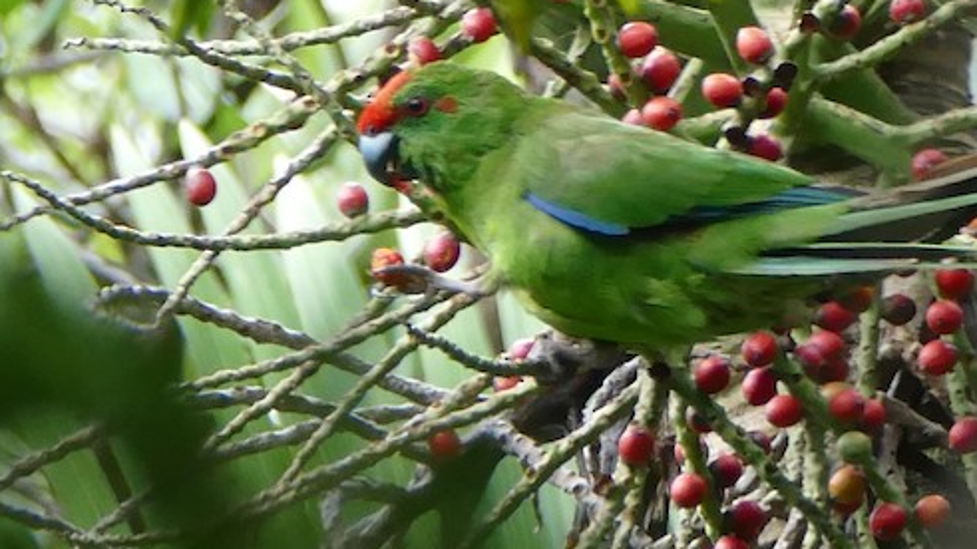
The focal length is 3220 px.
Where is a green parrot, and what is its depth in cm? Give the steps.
Position in the image: (651, 205)
Opposite edges: (365, 162), (944, 255)
Span in pixels = √((944 - 365)² + (255 - 162)²) = 586 px
Actual span ≈ 20.0 cm
Depth = focal length · actual span / span in pixels = 3220 · 20.0 / 586 = 109.9 cm
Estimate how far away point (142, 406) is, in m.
0.60
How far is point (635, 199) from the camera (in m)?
1.10
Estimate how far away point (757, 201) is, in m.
1.09
